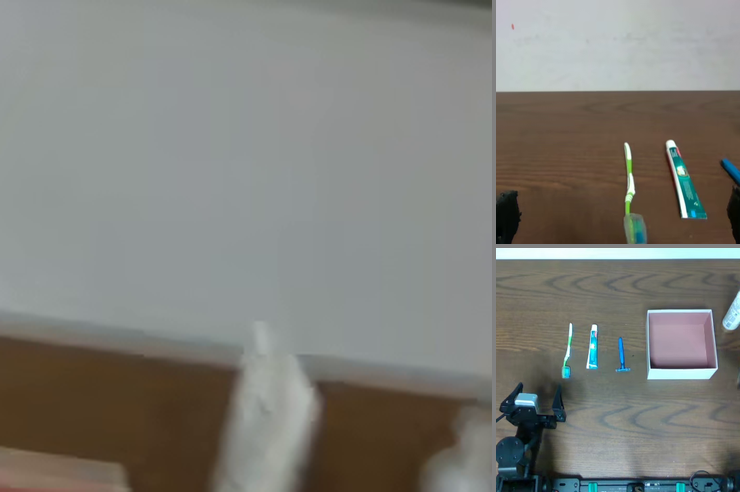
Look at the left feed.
In this image, the depth of the bottle at (473, 489) is roughly 40.6 centimetres.
Of the tube at (255, 445) and point (148, 32), the camera is farther from point (148, 32).
The distance of point (339, 42) from the tube at (255, 445) is about 32.4 centimetres.
In the comparison between point (339, 42) and point (441, 370), the closer to the camera is point (339, 42).
In camera coordinates, point (163, 318) has a depth of 67.8 centimetres.
The estimated depth of point (113, 407) from the camera is 60.3 centimetres.
The distance from the camera to point (428, 98) comes out to 56.9 centimetres.
